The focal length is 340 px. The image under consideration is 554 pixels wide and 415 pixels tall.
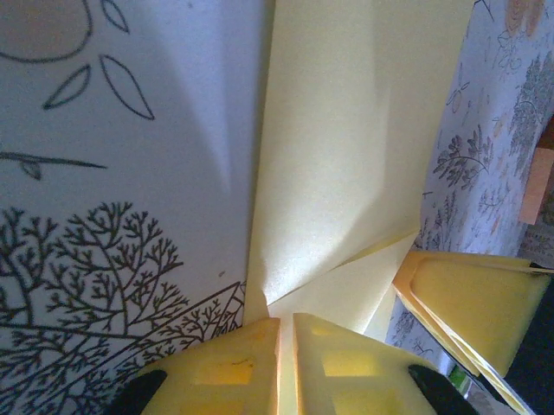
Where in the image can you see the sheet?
(346, 156)

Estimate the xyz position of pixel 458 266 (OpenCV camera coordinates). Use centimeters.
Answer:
(6.5, 2.1, 12.1)

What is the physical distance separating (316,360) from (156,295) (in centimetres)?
3.6

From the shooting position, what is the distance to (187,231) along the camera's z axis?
0.064 m

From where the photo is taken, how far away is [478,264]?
11.9cm

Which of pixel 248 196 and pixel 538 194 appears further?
pixel 538 194

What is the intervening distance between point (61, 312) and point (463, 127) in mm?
175

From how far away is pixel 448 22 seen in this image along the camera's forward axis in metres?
0.116

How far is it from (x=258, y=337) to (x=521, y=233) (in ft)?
1.872

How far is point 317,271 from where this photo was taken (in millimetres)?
101

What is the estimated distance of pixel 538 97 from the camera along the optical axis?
0.282 m

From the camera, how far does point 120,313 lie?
58mm

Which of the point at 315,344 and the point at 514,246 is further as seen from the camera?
the point at 514,246

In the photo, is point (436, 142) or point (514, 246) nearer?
point (436, 142)

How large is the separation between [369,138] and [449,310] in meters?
0.068

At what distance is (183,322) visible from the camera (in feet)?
0.228

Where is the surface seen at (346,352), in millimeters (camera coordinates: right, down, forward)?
(14, 30, 70)

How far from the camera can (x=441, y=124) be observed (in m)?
0.141
